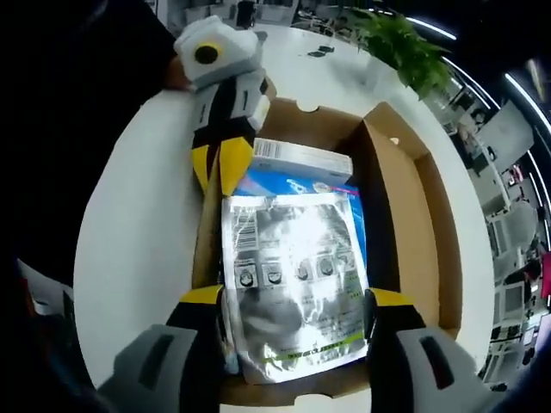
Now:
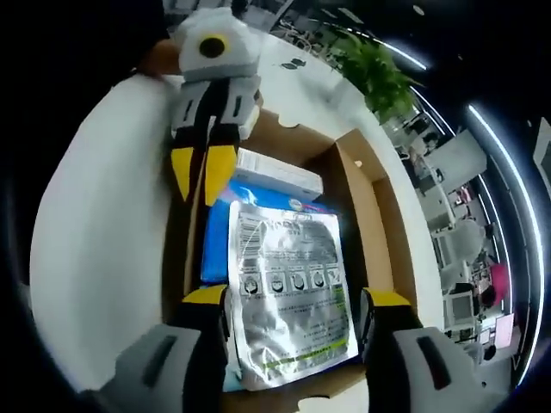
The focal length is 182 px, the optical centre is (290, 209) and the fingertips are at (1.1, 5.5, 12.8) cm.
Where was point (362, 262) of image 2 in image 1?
[394, 247]
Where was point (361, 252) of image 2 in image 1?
[393, 236]
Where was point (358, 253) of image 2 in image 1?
[391, 237]
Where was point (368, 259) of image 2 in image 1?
[400, 244]
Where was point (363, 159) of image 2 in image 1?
[399, 135]
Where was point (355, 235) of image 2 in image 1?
[388, 217]
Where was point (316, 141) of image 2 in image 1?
[342, 121]
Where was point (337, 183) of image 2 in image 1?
[370, 163]
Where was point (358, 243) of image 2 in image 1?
[390, 226]
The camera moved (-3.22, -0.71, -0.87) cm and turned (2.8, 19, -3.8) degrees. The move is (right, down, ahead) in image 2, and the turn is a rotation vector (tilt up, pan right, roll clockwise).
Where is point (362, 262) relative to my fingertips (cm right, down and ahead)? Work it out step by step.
Same point in image 1: (394, 247)
Lens distortion: too large to triangulate
Depth by eye ≈ 16.3 cm
Right of the camera ≈ 7.0 cm
Down from the camera ≈ 5.2 cm
From the fingertips = (right, down, depth) - fingertips = (7.0, 5.2, 16.3) - (1.1, 5.5, 12.8) = (5.9, -0.3, 3.5) cm
Between the fingers? no
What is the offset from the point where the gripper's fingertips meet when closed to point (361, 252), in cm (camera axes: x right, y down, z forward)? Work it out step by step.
Same point in image 1: (393, 236)
Lens distortion: too large to triangulate
Depth by eye ≈ 16.7 cm
Right of the camera ≈ 7.0 cm
Down from the camera ≈ 4.2 cm
From the fingertips = (right, down, depth) - fingertips = (7.0, 4.2, 16.7) - (1.1, 5.5, 12.8) = (5.9, -1.3, 3.9) cm
Between the fingers? no
